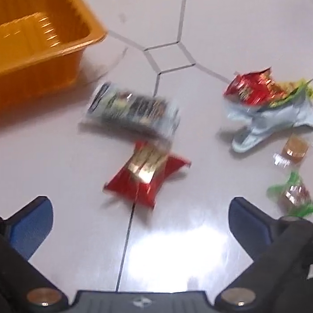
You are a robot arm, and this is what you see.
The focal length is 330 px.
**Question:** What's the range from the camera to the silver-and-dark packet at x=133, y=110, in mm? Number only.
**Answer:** 295

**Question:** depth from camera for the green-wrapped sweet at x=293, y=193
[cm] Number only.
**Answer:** 26.2

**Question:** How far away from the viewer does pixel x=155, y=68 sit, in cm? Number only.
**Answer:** 36.3

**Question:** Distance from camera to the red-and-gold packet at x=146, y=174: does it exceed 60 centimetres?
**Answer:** no

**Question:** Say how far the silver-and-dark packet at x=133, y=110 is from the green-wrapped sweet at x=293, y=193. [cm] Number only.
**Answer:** 15.8

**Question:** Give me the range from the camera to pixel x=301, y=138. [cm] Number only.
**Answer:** 31.7

